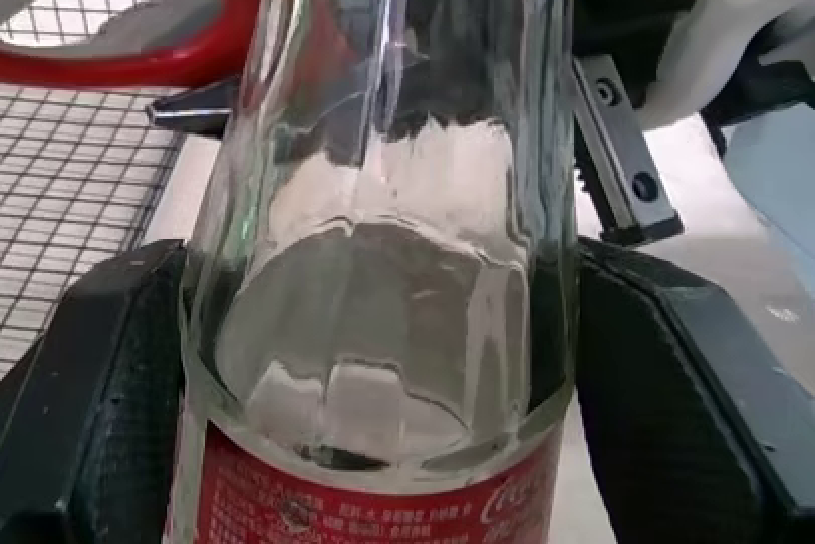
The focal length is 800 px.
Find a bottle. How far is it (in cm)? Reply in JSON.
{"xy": [366, 452], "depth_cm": 8.1}
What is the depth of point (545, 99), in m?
0.08
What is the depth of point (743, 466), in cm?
6.2
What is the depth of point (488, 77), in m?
0.08
